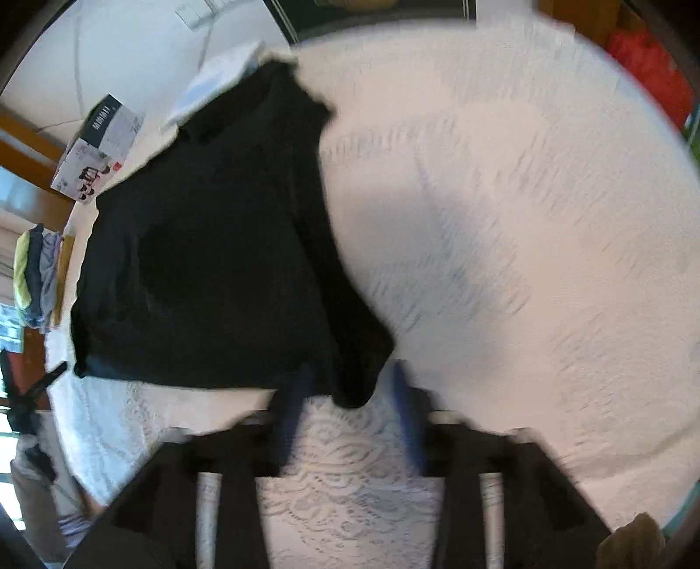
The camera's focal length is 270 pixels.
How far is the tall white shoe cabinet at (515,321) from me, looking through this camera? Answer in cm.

no tall white shoe cabinet in view

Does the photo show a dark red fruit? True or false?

false

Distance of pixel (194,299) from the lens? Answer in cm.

18.9

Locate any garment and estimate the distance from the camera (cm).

(210,263), 19.1 centimeters

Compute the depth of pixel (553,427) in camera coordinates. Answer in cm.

10.1

